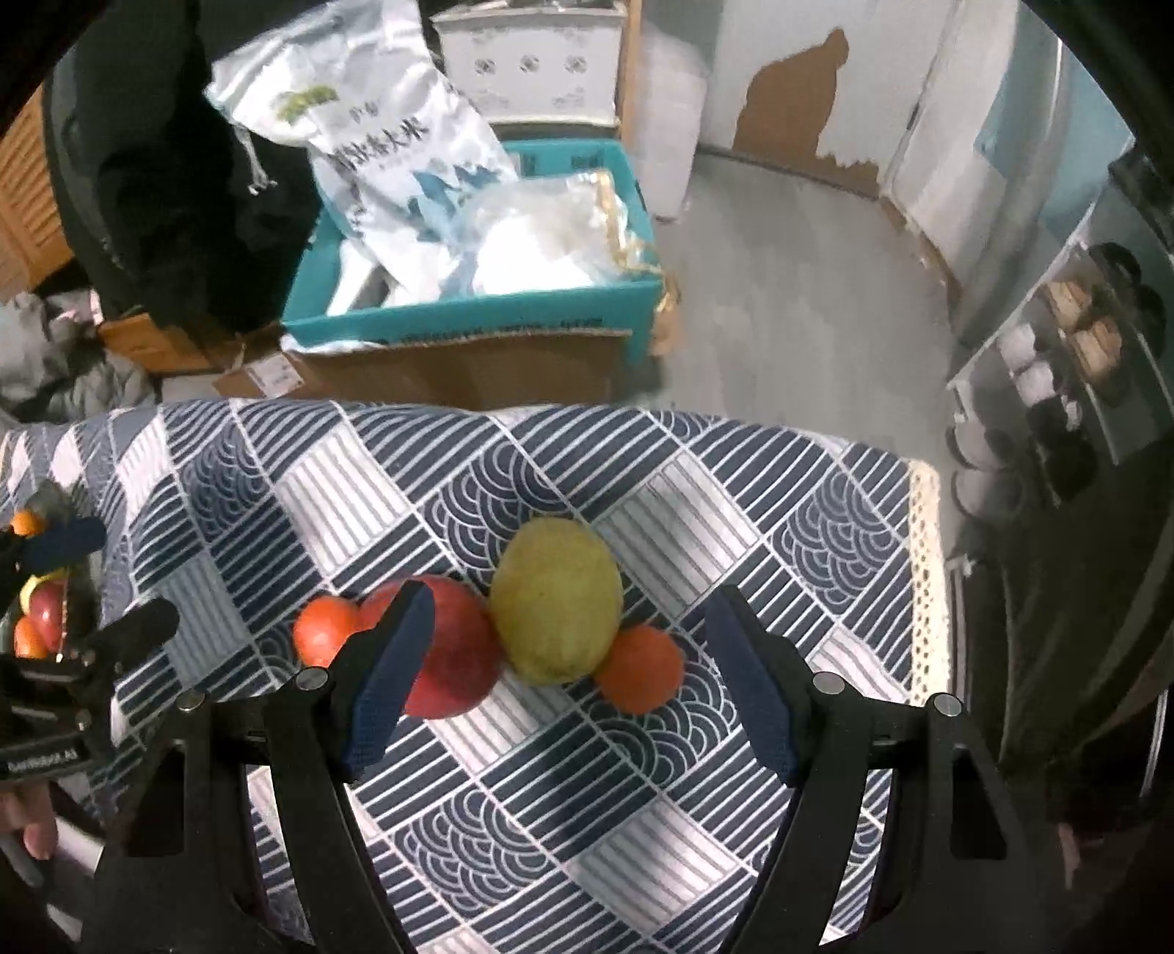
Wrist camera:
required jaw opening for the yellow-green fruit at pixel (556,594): 0.060 m
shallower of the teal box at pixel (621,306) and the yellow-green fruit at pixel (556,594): The yellow-green fruit
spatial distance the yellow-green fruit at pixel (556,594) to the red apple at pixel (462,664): 0.054 m
